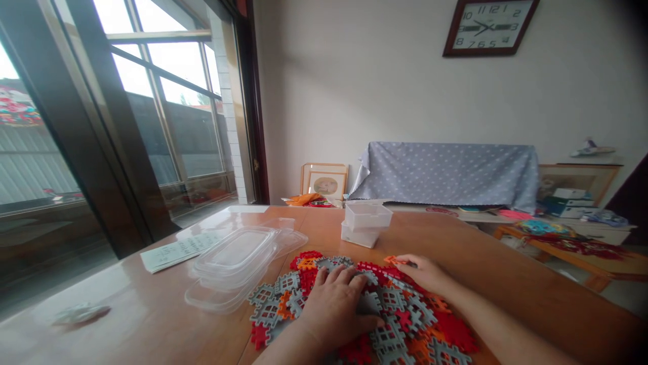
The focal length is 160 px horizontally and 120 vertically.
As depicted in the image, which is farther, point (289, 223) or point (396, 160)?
point (396, 160)

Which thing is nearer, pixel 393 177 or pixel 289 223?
pixel 289 223

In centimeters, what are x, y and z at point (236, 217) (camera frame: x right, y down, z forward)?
(-42.4, 19.3, 77.0)

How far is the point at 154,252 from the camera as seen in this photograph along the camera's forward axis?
49.9 centimetres

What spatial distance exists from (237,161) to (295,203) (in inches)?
29.76

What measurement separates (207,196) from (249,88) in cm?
138.0

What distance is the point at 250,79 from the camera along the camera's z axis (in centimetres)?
120.0

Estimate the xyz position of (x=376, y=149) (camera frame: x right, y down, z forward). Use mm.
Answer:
(425, -414, 1343)

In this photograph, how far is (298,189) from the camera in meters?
2.079

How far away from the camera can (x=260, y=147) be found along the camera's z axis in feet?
4.769

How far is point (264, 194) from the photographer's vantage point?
164.9cm

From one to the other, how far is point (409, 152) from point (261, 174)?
1349 mm

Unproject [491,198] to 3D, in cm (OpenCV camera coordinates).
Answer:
(152.0, 14.0, 148.4)

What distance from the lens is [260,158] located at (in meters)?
1.477

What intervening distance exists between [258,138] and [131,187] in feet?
3.168

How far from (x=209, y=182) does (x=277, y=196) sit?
0.801 m

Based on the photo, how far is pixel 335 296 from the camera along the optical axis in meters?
0.272

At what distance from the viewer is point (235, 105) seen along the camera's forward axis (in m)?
1.272

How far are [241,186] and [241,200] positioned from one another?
0.681 ft

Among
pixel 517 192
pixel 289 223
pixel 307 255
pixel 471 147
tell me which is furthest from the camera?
pixel 517 192

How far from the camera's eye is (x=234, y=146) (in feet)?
4.819

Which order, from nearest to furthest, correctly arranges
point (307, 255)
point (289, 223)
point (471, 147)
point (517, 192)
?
point (307, 255), point (289, 223), point (471, 147), point (517, 192)

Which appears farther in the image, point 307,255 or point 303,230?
point 303,230
